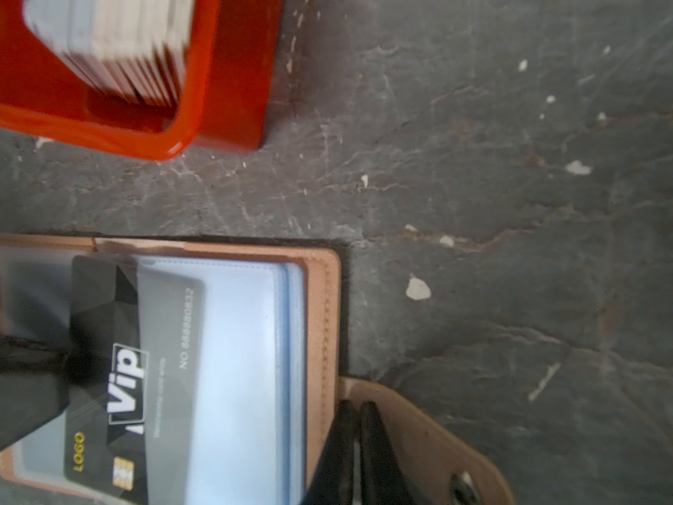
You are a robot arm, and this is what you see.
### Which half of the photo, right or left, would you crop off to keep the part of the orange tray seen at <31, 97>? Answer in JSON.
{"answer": "right"}

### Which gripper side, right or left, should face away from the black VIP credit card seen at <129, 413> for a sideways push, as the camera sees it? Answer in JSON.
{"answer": "right"}

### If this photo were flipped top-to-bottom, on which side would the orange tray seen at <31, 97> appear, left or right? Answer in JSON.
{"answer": "left"}

